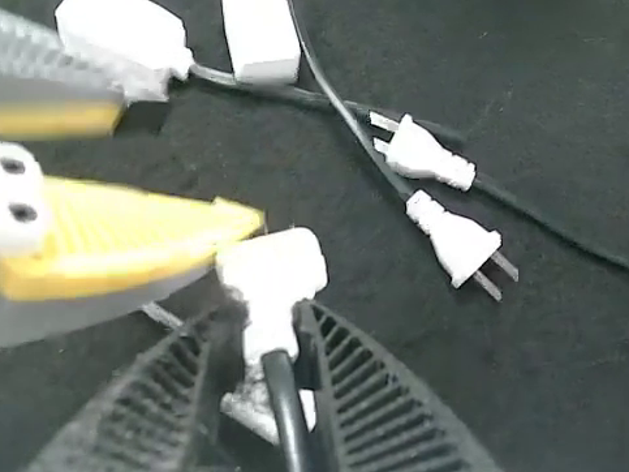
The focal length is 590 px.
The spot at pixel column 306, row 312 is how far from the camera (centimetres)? 12.1 centimetres
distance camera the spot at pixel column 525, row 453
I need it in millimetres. 215 millimetres
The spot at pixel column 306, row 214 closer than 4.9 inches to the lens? no
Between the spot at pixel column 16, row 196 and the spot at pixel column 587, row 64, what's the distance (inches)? 11.4 inches
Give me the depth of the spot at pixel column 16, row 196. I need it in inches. 3.9 inches
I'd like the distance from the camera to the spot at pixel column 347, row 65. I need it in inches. 11.2 inches
